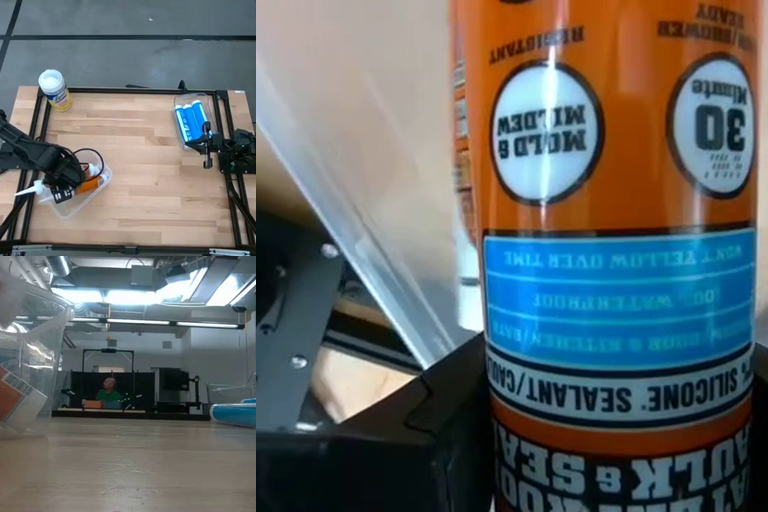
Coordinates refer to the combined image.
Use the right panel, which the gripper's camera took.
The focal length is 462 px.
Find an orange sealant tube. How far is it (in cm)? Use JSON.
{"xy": [609, 213], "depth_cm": 6.0}
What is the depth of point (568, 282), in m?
0.06
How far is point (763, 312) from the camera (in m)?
0.38
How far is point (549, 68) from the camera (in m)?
0.06
